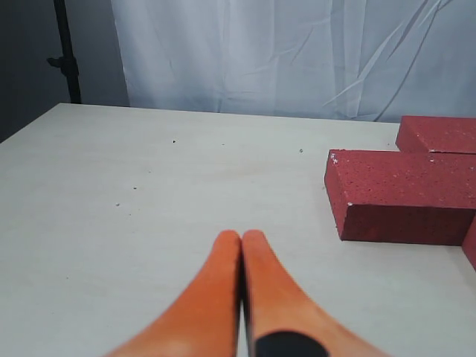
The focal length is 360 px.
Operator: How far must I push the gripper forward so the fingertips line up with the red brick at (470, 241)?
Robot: 22.5 cm
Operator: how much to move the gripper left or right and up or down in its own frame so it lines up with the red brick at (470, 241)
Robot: 23.7 cm to the right, 13.7 cm down
